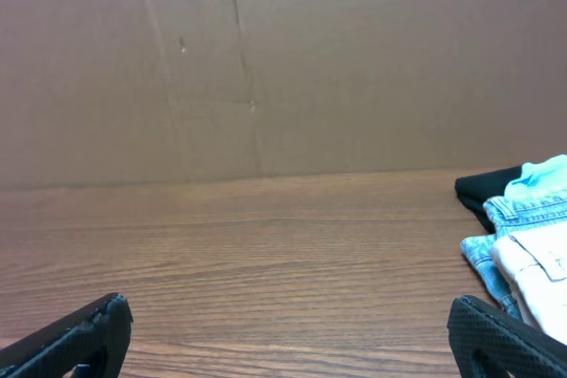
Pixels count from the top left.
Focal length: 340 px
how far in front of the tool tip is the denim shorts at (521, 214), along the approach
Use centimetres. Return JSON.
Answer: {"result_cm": 25.1}
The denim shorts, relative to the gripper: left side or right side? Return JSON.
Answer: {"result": "right"}
